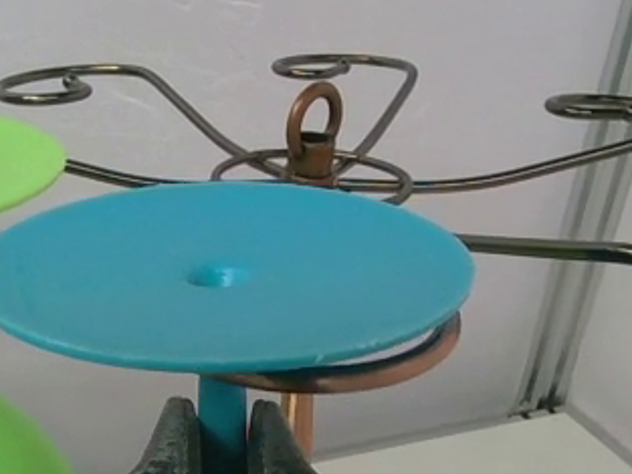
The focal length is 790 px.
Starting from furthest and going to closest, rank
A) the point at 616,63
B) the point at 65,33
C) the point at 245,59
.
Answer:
the point at 616,63 > the point at 245,59 > the point at 65,33

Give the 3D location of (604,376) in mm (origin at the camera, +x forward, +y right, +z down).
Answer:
(727, 259, 127)

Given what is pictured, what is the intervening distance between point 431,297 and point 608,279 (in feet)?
2.128

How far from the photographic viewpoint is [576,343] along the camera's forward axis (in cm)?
75.4

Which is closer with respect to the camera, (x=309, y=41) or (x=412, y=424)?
(x=309, y=41)

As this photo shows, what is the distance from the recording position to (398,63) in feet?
1.920

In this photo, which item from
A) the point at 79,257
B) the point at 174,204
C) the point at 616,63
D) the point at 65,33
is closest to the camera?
the point at 79,257

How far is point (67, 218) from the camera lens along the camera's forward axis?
0.139m

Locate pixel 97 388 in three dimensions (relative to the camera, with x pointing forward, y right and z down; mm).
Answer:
(582, -166, 115)

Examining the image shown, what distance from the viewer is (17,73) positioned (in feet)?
1.553

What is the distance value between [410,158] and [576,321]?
0.249 m

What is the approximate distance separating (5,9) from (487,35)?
0.341 metres

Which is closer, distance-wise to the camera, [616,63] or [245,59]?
[245,59]

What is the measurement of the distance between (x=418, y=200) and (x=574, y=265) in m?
0.181

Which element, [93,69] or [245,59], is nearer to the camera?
[93,69]

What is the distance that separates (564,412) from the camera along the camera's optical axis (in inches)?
29.63

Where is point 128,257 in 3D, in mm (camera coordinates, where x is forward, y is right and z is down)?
(129, -31, 3)

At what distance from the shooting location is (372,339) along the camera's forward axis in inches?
4.11

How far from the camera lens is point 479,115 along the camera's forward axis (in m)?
0.636

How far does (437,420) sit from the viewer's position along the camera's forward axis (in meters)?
0.752

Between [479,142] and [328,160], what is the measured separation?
0.444 metres

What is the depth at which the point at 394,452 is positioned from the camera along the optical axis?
25.07 inches

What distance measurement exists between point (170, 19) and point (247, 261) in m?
0.408
